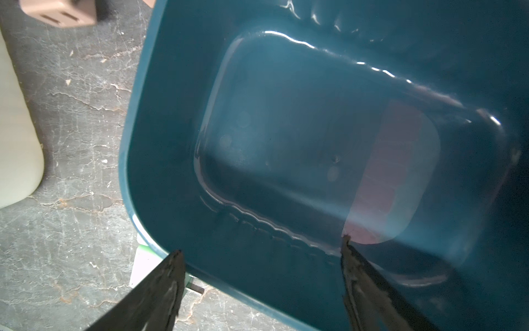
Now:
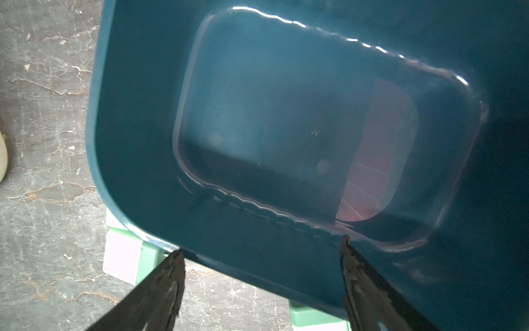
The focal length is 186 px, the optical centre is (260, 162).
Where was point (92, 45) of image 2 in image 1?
[131, 64]
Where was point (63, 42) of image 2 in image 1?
[103, 61]
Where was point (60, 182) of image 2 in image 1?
[91, 193]
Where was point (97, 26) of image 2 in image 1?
[137, 47]
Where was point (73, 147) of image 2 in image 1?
[105, 161]
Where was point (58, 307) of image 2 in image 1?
[80, 312]
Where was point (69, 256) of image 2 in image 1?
[94, 265]
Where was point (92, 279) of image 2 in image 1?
[115, 288]
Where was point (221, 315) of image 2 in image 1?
out of view
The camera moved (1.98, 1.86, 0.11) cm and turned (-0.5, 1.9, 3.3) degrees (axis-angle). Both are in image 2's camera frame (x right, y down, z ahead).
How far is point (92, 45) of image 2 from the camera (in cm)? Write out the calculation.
Same point in image 1: (131, 64)
Lens distortion: small, but non-square pixels can throw off triangulation
Depth by eye ~ 15.9 cm
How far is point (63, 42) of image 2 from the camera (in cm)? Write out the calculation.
Same point in image 1: (103, 61)
Lens distortion: small, but non-square pixels can throw off triangulation
Depth by eye ~ 16.1 cm
